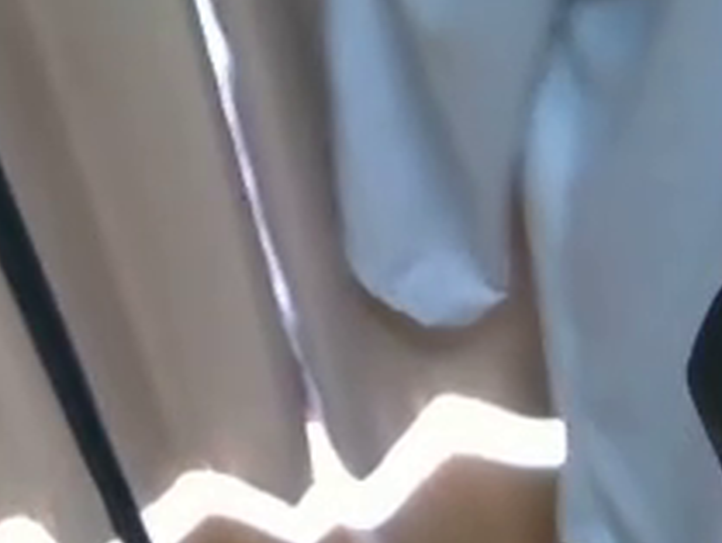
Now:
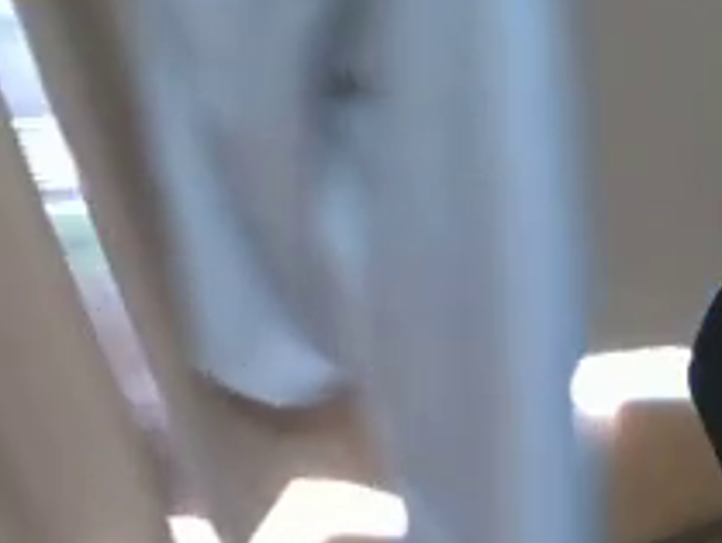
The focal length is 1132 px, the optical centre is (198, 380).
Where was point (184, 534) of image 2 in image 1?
[316, 443]
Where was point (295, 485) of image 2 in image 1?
[437, 405]
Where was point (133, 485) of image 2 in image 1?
[270, 387]
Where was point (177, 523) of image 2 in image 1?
[311, 431]
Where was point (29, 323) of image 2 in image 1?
[175, 212]
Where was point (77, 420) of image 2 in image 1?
[216, 318]
